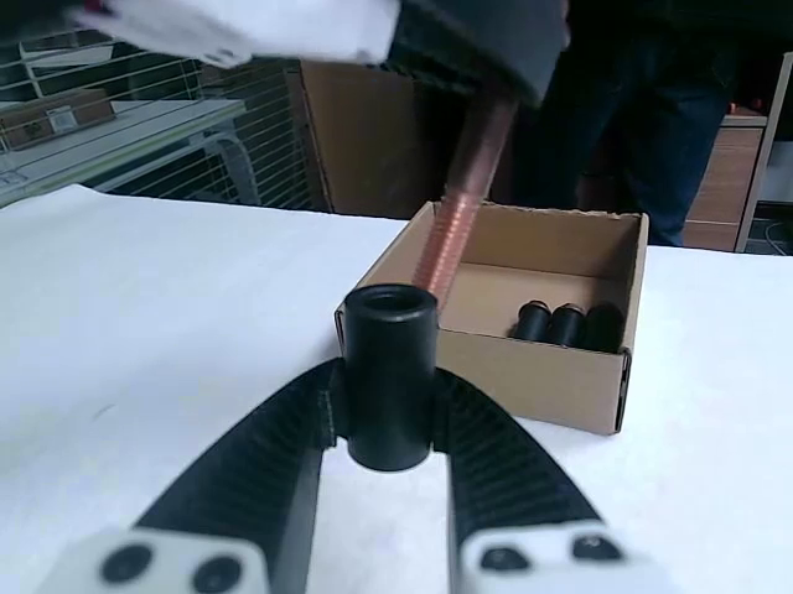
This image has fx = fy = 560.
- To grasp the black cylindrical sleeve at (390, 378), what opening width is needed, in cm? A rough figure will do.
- My estimate is 2 cm.
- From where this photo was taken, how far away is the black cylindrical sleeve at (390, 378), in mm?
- I'd say 119 mm.
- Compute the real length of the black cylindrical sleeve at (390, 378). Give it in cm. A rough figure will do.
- It's about 4 cm long.
